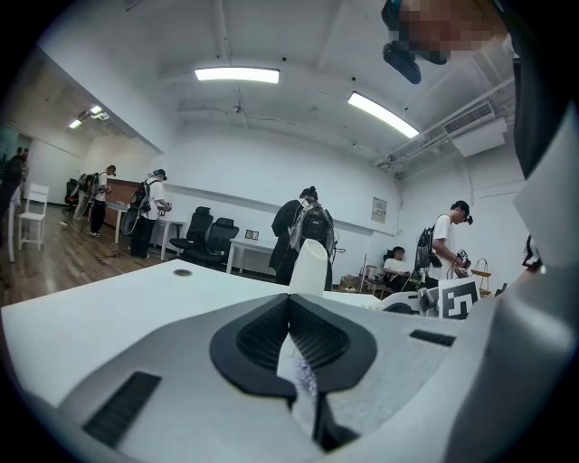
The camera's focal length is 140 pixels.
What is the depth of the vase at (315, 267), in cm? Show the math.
Actual size ≈ 6.3 cm
Edge pixels: (295, 265), (327, 269)
Apparent size = √((327 - 295)² + (269 - 265)²) = 32 px
Distance from the camera = focal length · actual size / apparent size = 140 · 6.3 / 32 = 27.6 cm
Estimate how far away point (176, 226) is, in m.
2.147
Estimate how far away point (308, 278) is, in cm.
25.1
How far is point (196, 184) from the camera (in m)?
2.423
